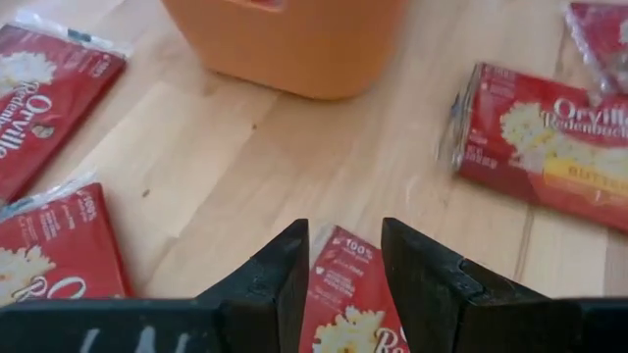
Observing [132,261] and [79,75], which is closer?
[132,261]

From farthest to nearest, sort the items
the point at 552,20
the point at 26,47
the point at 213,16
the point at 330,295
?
the point at 552,20 → the point at 26,47 → the point at 213,16 → the point at 330,295

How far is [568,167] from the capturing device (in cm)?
20.0

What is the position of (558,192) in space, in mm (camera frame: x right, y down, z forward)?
(151, 8, 196)

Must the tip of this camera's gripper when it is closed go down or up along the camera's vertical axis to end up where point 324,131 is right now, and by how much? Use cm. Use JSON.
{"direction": "up", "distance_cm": 5.3}

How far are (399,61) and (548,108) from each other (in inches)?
4.42

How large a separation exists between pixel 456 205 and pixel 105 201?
0.225 metres

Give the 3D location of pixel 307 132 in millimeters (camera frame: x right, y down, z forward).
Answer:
(-6, -33, 227)

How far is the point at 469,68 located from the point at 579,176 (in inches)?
4.51

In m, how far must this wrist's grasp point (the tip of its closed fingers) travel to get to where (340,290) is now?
0.069

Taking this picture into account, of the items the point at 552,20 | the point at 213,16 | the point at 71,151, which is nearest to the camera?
the point at 213,16

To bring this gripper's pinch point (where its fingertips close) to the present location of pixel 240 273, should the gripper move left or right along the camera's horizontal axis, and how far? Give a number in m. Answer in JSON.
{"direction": "left", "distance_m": 0.026}

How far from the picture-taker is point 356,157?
0.218m

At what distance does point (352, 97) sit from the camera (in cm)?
24.2

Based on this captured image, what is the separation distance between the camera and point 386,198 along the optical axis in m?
0.204

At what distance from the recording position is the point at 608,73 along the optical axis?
0.800 feet

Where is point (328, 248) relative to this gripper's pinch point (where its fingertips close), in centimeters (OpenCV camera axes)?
(-0.3, 1.9, 6.8)

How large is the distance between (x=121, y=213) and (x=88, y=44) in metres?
0.157

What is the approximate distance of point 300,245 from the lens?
83 millimetres

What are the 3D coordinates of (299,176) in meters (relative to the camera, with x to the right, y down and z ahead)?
(-0.011, -0.002, 0.211)

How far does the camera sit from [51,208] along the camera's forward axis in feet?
0.607

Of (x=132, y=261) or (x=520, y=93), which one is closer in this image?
(x=132, y=261)

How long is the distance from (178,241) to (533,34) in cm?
33.0

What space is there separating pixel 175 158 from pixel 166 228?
1.99 inches

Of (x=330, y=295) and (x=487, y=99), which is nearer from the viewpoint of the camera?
(x=330, y=295)

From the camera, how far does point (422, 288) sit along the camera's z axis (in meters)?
0.074

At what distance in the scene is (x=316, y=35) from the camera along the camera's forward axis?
0.582 feet
